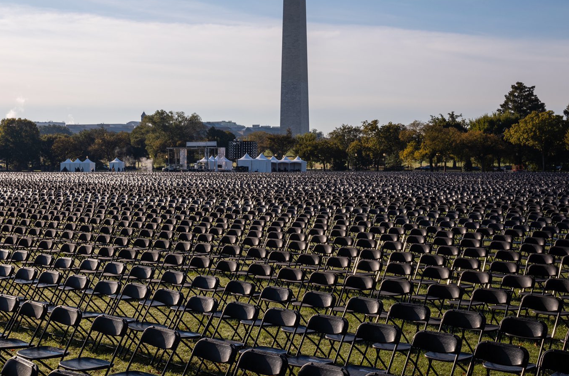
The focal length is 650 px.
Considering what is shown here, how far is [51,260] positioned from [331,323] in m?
5.28

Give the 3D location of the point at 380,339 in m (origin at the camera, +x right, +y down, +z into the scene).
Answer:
(0.80, 1.26, 5.54)

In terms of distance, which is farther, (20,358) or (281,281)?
(281,281)

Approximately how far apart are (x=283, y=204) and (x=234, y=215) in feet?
11.9

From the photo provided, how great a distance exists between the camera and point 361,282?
25.3 ft

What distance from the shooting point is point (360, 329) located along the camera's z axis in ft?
18.6

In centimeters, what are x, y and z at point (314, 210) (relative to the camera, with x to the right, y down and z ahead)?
(90, 67, 1989)

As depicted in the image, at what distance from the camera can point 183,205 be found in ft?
71.2

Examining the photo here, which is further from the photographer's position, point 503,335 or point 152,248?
point 152,248

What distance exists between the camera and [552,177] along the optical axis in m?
49.0

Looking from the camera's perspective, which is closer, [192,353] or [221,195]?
[192,353]

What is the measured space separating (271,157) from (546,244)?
2264 inches

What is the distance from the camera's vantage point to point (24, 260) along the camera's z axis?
31.1 ft

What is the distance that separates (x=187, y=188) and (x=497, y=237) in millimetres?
21284

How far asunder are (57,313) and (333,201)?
56.8 ft

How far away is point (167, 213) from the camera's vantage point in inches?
702

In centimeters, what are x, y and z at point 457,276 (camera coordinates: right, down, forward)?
(277, 141, 1069)

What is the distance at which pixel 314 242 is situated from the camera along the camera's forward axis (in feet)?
42.3

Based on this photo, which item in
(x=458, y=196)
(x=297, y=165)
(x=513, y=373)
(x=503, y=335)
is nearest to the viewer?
(x=513, y=373)

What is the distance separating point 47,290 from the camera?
9645 millimetres

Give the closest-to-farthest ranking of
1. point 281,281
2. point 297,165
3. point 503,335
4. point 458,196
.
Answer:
point 503,335 < point 281,281 < point 458,196 < point 297,165

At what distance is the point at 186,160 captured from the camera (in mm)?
76130

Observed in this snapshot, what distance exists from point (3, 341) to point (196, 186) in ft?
85.9
